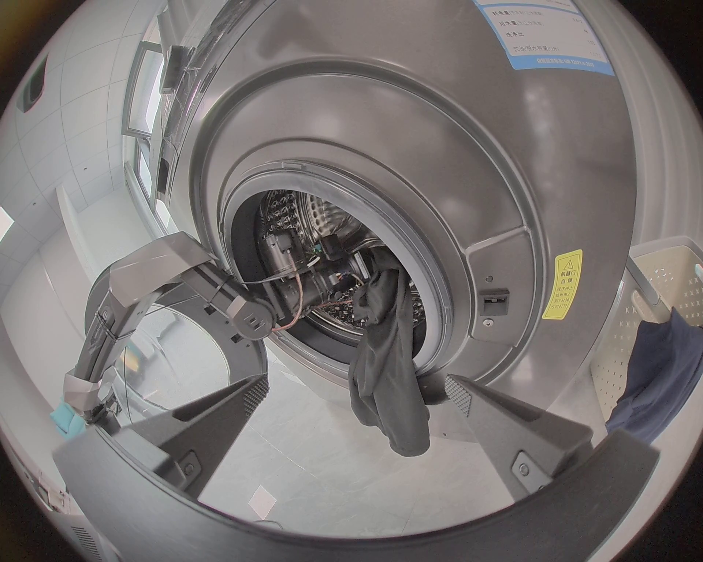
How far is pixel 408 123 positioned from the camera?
3.09 inches

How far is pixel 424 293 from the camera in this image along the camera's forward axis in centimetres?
13.9

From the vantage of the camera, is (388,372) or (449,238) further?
(388,372)

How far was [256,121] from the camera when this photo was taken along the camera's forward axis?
0.111 metres

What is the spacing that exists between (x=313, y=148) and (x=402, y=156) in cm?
6.1

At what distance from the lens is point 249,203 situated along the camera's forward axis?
19.3 centimetres

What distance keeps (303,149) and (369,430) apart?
629 mm

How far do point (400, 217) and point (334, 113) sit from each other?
0.077m

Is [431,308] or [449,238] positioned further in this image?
[431,308]

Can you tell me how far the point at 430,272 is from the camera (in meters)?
0.126

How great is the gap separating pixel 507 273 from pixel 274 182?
0.181 m

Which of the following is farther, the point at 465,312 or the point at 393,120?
the point at 465,312

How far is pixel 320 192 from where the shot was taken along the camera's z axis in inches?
4.88

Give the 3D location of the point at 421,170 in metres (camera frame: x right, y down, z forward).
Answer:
(0.038, -0.062, 0.093)

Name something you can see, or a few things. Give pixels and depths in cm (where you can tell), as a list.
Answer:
- basket (658, 284)
- garment (387, 379): 22.7 cm

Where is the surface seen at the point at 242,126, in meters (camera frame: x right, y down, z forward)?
(-0.092, -0.130, 0.118)

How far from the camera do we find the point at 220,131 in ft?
0.412

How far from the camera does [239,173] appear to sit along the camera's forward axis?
0.507 feet
